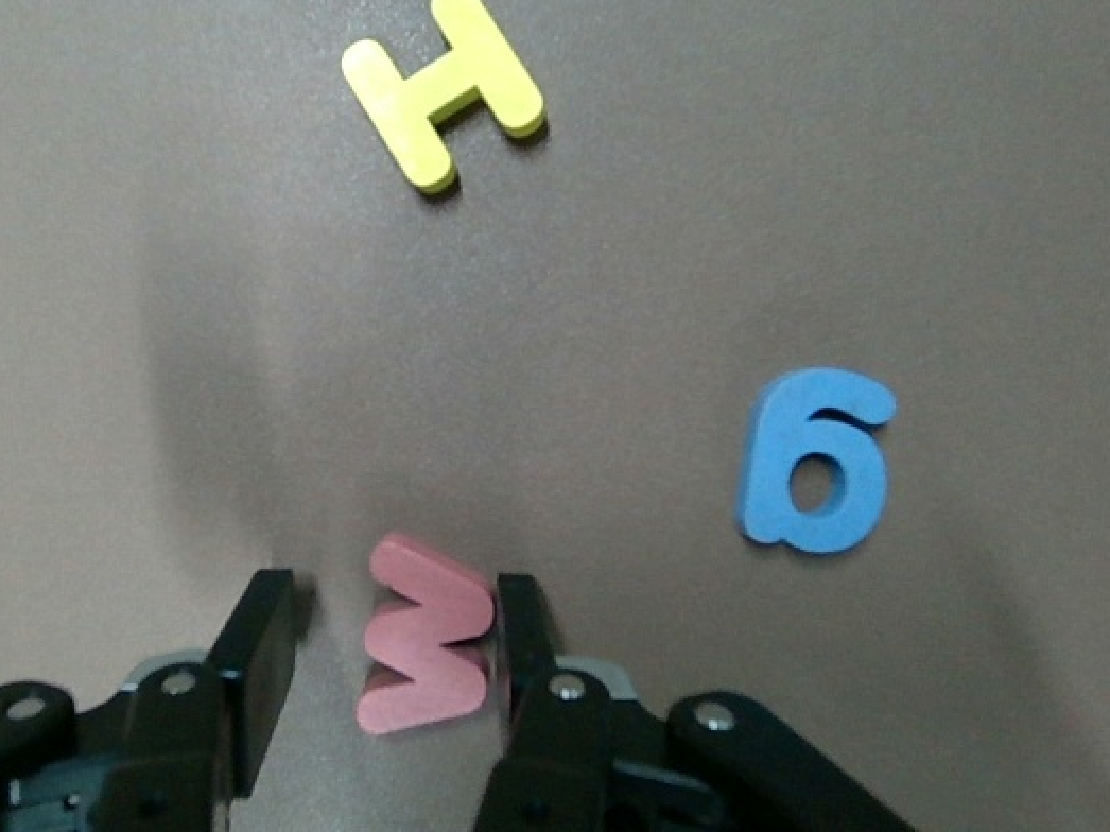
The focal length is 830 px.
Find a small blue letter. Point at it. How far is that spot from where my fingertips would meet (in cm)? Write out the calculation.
Where the fingertips would meet: pixel (392, 642), depth ~ 16.4 cm
Small blue letter: pixel (816, 412), depth ~ 14.9 cm
Forward = object depth - fingertip depth = 14.9 - 16.4 = -1.5 cm
Right of the fingertips ~ 7.8 cm
Down from the fingertips ~ -4.7 cm
Distance = sqrt(forward**2 + right**2 + down**2) = sqrt((-1.5)**2 + 7.8**2 + (-4.7)**2) = 9.2 cm
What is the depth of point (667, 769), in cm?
10.6
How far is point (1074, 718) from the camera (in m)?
0.145
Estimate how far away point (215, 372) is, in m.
0.168
